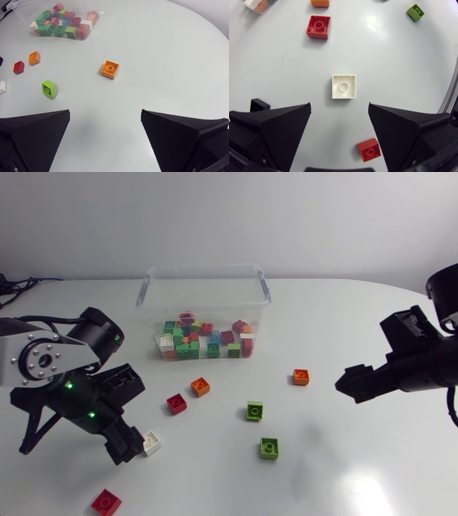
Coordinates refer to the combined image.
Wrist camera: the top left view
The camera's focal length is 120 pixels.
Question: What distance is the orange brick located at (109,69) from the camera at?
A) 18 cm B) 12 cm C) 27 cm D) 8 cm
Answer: C

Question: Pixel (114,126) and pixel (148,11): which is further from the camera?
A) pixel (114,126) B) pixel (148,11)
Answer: B

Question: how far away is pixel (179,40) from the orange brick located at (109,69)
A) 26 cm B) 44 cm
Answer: A

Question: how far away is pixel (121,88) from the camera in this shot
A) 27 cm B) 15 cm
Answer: A

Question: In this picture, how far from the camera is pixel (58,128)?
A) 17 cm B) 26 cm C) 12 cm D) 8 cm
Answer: D

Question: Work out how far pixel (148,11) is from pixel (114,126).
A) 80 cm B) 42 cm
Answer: B

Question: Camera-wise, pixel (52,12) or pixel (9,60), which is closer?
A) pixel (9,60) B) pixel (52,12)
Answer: B

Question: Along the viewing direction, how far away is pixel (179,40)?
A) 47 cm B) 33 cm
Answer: B

